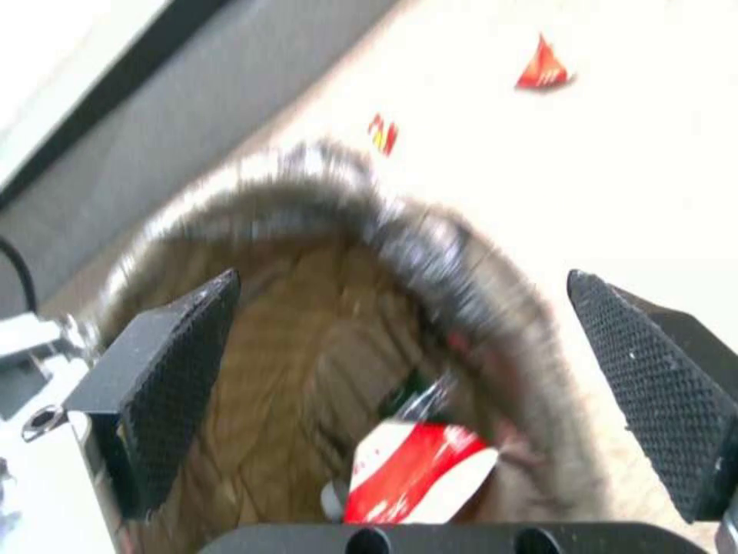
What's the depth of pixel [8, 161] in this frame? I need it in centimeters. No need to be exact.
63 cm.
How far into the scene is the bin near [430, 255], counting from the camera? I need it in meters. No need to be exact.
0.25 m.
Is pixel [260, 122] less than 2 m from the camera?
Yep.
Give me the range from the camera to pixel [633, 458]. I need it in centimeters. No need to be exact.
42 cm.
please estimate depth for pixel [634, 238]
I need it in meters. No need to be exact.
0.53 m.
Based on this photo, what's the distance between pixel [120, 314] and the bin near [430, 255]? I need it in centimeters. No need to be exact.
19 cm.
